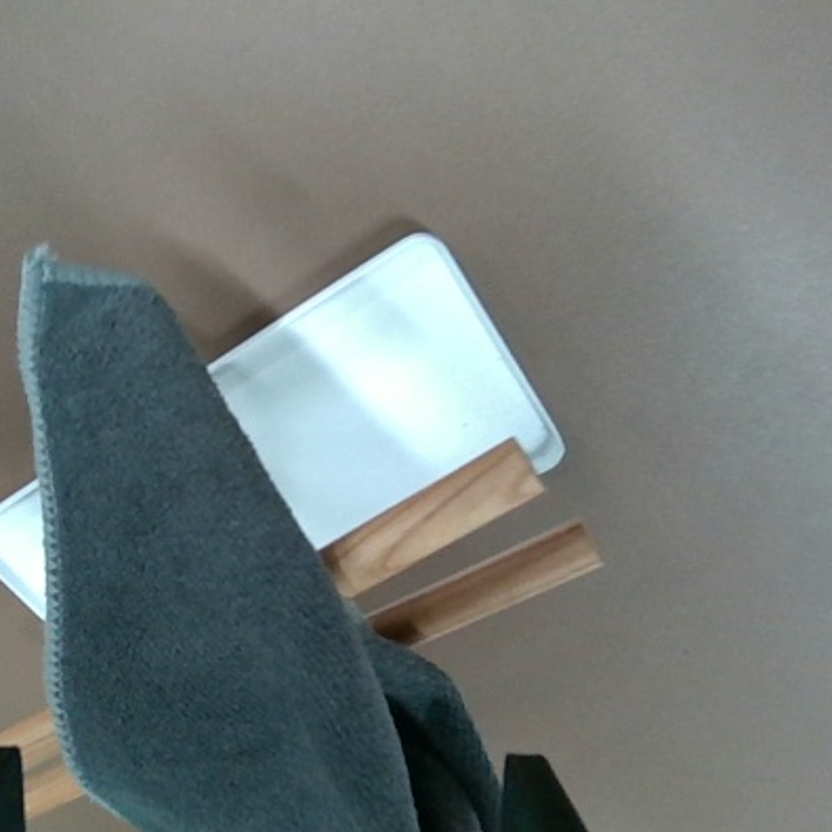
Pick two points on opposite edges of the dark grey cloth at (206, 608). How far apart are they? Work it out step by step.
True size ~ 7.2 cm
Edges: (56, 721), (303, 536)
Size in pixels = sqrt((303 - 56)**2 + (721 - 536)**2) = 309 px
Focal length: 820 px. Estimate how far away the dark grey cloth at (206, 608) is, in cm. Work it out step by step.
Distance from the camera = focal length * true size / size in pixels = 820 * 7.2 / 309 = 19.1 cm
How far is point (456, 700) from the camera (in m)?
0.22
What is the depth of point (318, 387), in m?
0.31
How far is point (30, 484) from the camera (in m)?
0.35
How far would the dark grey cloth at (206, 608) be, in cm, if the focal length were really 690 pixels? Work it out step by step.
Distance from the camera = focal length * true size / size in pixels = 690 * 7.2 / 309 = 16.1 cm
